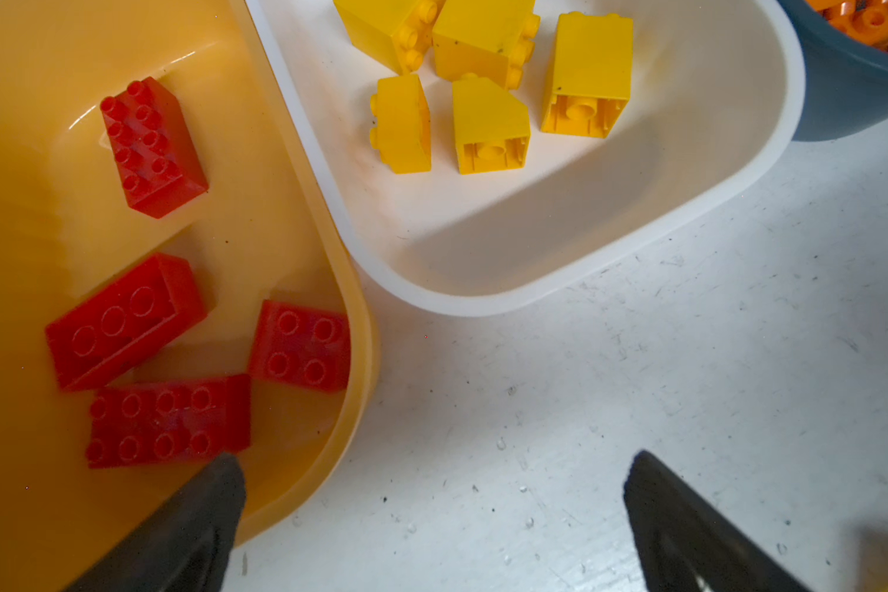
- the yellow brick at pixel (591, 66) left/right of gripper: right
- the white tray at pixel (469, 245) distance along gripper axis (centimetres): 11
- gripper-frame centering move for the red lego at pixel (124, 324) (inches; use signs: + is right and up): [-5, -1]
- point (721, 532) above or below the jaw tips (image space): below
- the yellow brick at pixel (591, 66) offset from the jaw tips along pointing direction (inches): 5
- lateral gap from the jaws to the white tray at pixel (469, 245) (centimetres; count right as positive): 2
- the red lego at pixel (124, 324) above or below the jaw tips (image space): above
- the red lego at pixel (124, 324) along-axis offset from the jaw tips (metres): 0.08
